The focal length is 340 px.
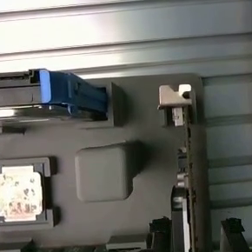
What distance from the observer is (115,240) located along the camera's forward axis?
1.037ft

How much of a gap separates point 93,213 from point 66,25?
181 millimetres

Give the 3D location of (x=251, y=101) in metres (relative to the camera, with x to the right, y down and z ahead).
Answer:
(0.119, -0.024, 0.312)

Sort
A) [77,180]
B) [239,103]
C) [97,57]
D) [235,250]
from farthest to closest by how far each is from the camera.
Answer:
[97,57] → [239,103] → [77,180] → [235,250]

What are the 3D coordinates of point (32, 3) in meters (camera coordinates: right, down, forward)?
(-0.089, -0.119, 0.348)

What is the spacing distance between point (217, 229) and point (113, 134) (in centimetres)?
13.5

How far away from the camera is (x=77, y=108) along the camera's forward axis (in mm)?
223

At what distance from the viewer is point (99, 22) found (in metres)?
0.34

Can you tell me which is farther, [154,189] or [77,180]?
[154,189]

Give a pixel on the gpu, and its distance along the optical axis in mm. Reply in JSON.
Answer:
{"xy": [184, 199], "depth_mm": 247}

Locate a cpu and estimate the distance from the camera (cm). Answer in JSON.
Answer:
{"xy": [18, 194], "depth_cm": 32.4}

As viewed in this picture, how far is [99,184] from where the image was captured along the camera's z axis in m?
0.19

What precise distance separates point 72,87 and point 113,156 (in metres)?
0.05

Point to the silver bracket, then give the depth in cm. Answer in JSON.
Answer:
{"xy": [175, 100], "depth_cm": 20.2}

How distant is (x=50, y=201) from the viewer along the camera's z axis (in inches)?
13.24

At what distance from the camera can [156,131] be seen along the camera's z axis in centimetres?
32.5

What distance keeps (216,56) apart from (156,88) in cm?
6.5

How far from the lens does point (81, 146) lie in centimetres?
33.4

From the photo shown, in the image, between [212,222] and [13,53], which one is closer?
[212,222]

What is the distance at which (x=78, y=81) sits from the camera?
0.708ft
